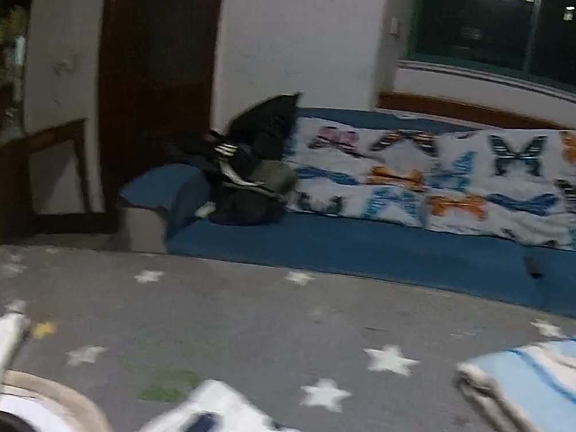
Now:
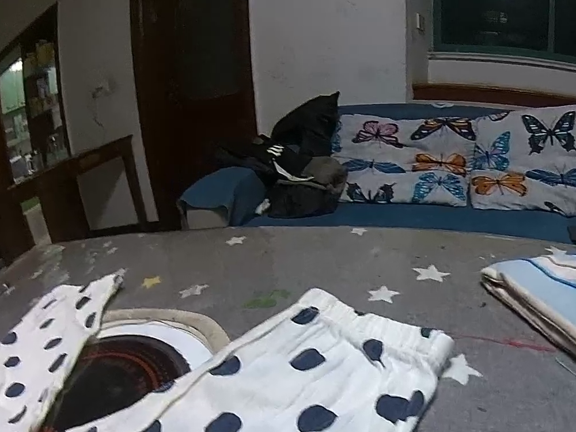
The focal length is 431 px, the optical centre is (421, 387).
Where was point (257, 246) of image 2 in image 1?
[173, 288]
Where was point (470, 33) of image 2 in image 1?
[445, 45]
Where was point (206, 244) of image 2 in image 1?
[114, 277]
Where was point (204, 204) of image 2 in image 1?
[144, 202]
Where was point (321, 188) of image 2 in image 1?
[268, 195]
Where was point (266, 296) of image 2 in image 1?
[169, 380]
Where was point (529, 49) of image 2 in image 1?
[503, 68]
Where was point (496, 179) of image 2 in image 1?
[453, 200]
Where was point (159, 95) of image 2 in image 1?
[120, 78]
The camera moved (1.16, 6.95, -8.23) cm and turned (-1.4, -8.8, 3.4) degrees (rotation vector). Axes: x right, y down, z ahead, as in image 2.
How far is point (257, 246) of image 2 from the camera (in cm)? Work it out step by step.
In image 1: (173, 288)
Lens distortion: too large to triangulate
Depth ≈ 40.1 cm
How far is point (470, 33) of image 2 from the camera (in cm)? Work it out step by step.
In image 1: (445, 45)
Lens distortion: too large to triangulate
Depth ≈ 185.5 cm
